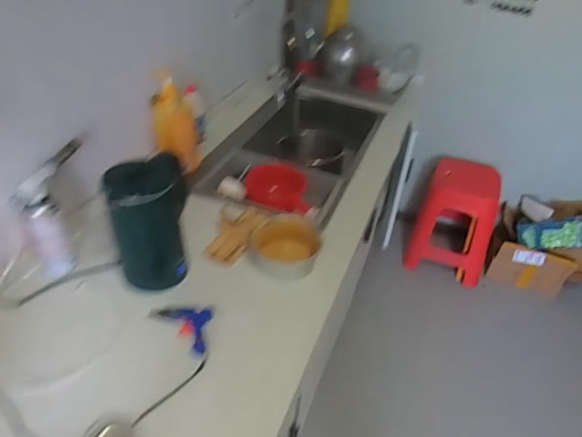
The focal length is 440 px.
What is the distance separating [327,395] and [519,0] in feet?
5.63

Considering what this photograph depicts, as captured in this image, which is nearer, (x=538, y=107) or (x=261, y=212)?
(x=261, y=212)

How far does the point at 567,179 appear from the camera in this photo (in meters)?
2.17

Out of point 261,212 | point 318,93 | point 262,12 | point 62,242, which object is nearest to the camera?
point 62,242

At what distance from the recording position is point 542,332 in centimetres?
202.1

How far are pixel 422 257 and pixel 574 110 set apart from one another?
100.4cm

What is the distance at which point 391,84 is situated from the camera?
1774 millimetres

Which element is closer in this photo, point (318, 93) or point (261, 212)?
point (261, 212)

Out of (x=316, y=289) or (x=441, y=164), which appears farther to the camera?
(x=441, y=164)

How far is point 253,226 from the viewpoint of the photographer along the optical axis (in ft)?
3.53

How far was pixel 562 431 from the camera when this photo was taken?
1.80m

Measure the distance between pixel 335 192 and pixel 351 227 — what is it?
6.83 inches

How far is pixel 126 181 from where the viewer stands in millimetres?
854

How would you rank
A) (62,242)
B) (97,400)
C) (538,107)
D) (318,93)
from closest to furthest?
1. (97,400)
2. (62,242)
3. (318,93)
4. (538,107)

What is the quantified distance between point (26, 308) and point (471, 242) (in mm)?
1745

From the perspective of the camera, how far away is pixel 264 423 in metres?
0.76

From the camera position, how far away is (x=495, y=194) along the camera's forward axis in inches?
74.87

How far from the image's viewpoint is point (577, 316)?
1979 millimetres

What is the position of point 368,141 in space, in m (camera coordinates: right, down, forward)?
(0.275, -0.271, 1.540)

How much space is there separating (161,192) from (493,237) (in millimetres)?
1774

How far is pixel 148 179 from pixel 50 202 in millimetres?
219

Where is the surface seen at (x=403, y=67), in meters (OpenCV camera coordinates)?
(0.465, -0.624, 1.792)

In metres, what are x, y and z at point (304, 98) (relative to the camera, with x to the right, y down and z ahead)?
(0.058, -0.499, 1.833)
